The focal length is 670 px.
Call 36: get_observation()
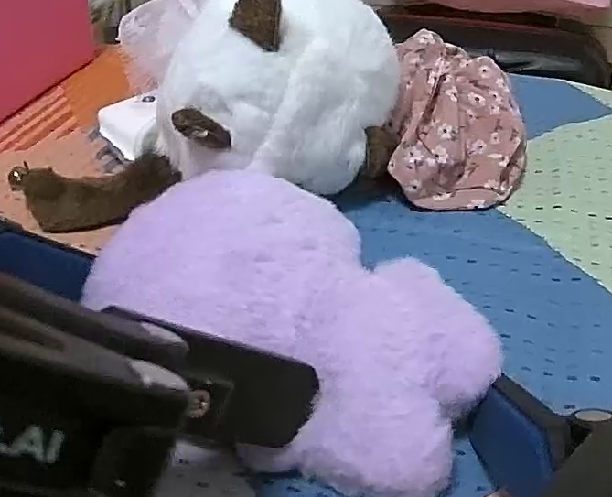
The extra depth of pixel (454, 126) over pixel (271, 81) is 3.7 cm.
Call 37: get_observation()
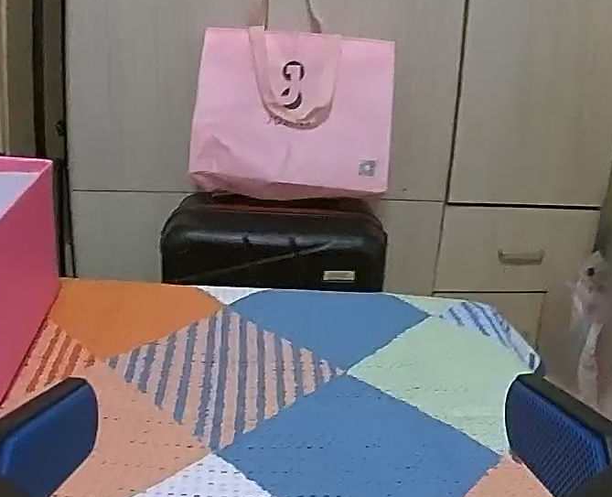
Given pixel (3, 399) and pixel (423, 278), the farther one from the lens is pixel (423, 278).
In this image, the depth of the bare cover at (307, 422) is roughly 39.3 cm.
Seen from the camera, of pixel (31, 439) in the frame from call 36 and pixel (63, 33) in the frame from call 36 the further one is pixel (63, 33) in the frame from call 36.
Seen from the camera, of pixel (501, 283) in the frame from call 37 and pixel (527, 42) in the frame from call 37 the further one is pixel (501, 283) in the frame from call 37.
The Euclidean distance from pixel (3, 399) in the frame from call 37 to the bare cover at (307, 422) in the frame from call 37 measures 18.6 cm.
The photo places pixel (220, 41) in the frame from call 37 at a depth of 105.1 cm.
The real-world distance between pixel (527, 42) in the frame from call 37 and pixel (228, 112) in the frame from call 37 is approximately 55.1 cm.
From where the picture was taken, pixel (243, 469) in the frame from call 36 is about 14.5 cm away.
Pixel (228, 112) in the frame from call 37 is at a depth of 104.2 cm.
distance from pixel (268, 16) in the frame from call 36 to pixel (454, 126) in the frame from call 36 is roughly 7.7 cm
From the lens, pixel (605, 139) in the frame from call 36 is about 27.6 cm away.
